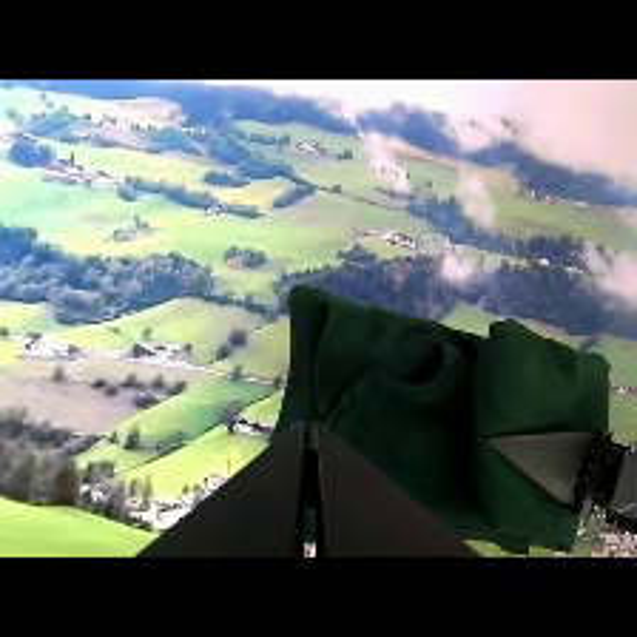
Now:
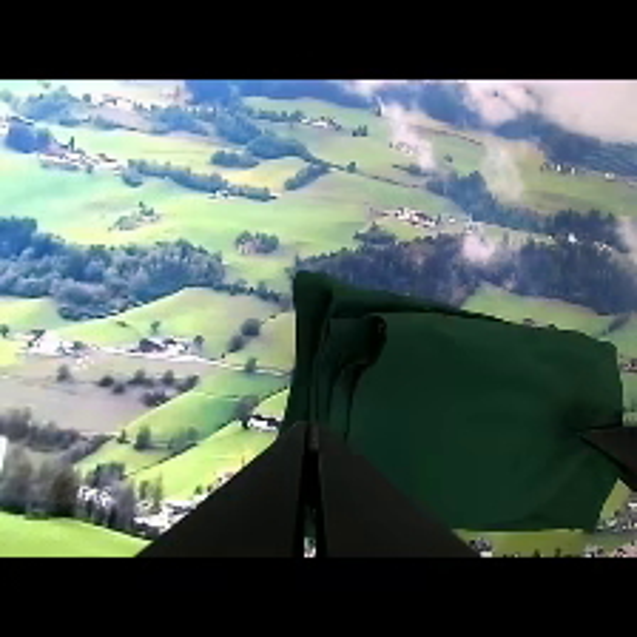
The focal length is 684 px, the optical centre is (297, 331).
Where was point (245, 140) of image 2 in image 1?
[236, 161]
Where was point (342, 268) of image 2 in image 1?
[326, 284]
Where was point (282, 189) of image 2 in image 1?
[270, 207]
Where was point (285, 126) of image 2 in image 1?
[274, 149]
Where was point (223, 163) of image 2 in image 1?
[214, 182]
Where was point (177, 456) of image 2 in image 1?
[166, 456]
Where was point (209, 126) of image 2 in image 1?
[202, 147]
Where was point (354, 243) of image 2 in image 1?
[337, 260]
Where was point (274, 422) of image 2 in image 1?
[259, 427]
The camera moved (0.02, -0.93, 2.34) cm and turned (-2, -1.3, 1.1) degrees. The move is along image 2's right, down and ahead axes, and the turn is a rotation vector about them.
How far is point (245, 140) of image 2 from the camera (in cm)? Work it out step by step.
In image 1: (236, 161)
Lens distortion: small
Corrected for the turn = (236, 161) rotated by (2, 1.3, -1.1) degrees = (248, 137)
Disparity in x = 248 - 245 = 3 px, too small to triangulate
Depth ≈ 49.7 cm
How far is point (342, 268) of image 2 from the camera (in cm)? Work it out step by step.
In image 1: (326, 284)
Lens distortion: small
Corrected for the turn = (326, 284) rotated by (2, 1.3, -1.1) degrees = (341, 259)
Disparity in y = 259 - 268 = -9 px, too small to triangulate
Depth ≈ 50.8 cm
